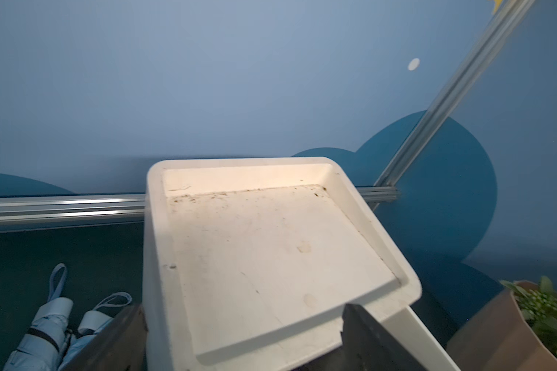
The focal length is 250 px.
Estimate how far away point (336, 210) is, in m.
0.336
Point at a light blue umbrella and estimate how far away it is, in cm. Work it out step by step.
Pixel: (39, 351)
Opposite edges: (34, 317), (70, 336)
Size in pixels = sqrt((70 - 34)^2 + (336 - 317)^2) = 41 px
Real size ≈ 5.3 cm
Distance from the camera = focal length * real size / size in pixels = 250 * 5.3 / 41 = 32.3 cm
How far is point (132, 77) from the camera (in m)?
0.366
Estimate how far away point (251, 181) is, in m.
0.306
